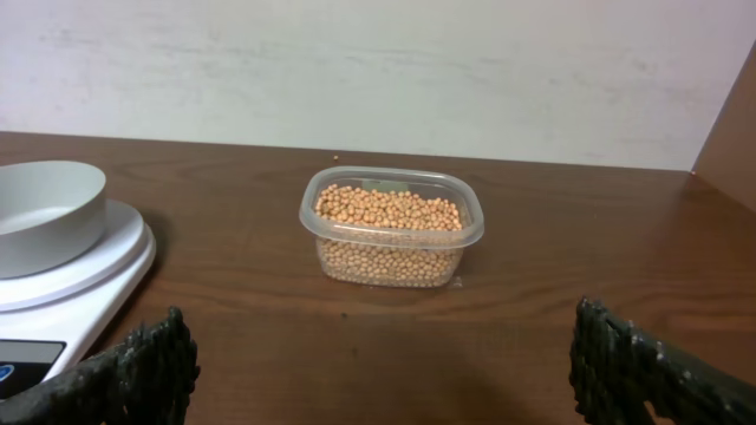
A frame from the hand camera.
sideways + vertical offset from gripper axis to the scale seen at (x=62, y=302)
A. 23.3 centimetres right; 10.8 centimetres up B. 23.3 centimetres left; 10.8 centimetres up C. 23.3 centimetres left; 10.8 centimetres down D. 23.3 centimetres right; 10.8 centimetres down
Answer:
C
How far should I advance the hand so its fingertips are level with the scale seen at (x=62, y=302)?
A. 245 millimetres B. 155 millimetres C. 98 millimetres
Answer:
B
